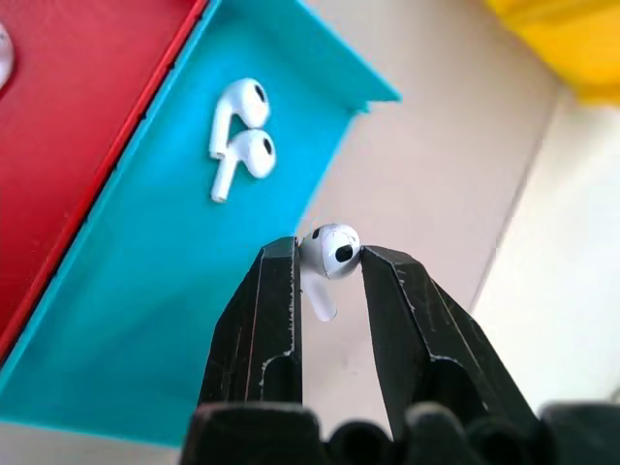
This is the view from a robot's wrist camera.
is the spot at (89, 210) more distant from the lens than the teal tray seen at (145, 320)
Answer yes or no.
no

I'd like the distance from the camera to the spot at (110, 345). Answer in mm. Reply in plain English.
The depth of the spot at (110, 345) is 123 mm.

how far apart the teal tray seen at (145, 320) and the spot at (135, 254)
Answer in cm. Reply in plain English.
The 3D distance between the teal tray seen at (145, 320) and the spot at (135, 254) comes to 2.3 cm.

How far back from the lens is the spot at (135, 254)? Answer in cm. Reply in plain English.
In camera coordinates, the spot at (135, 254) has a depth of 12.5 cm.

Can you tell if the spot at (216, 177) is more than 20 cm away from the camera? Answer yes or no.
no

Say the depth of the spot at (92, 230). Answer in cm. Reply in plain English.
From where the picture was taken, the spot at (92, 230) is about 11.7 cm away.

